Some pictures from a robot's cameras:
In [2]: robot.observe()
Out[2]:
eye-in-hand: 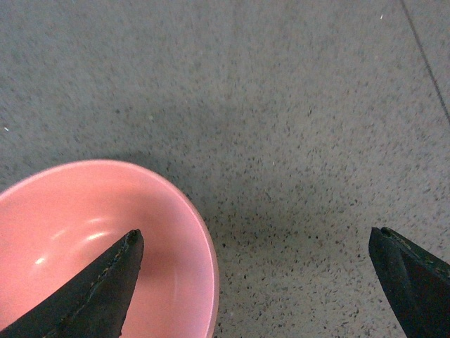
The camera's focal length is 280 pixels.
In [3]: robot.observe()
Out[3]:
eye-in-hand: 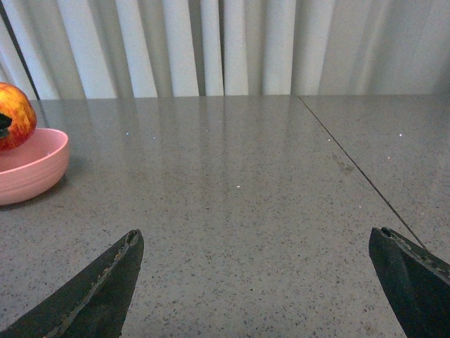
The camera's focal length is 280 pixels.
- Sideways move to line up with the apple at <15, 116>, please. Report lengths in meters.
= 0.248 to the left
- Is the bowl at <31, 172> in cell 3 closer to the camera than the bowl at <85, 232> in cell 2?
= No.
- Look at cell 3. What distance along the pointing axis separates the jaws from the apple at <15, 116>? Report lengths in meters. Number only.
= 0.229
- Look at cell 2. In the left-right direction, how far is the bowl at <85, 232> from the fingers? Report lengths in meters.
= 0.103 to the left
